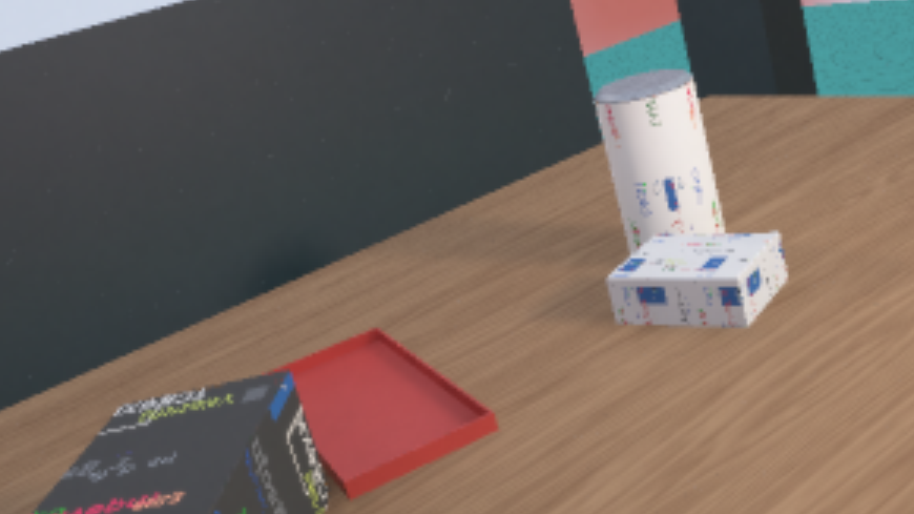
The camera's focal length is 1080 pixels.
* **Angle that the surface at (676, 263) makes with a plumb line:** 89 deg
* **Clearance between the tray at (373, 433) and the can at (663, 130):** 17.0 cm
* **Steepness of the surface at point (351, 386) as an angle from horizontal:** 0 deg
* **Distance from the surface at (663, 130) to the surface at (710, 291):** 12.6 cm
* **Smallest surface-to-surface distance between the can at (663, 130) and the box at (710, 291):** 1.5 cm
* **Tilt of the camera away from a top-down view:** 72 deg
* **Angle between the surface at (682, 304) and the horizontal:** 90 deg
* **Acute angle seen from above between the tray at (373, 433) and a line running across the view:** 66 deg
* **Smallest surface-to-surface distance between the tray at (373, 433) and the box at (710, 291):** 11.0 cm
